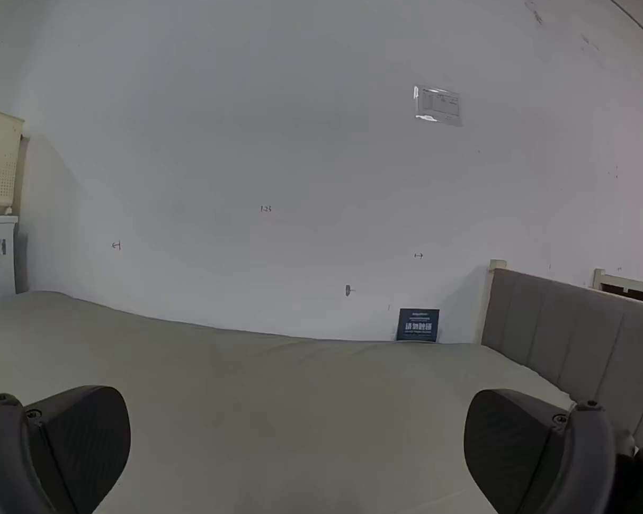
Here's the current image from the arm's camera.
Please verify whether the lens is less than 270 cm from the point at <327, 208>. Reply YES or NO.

YES

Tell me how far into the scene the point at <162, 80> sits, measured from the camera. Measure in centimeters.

100.9 cm

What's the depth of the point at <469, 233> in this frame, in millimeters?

1164 mm

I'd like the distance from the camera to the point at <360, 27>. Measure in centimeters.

104.5 cm

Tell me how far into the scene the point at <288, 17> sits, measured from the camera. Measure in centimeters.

101.8 cm

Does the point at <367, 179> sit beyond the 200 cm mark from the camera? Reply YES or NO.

NO

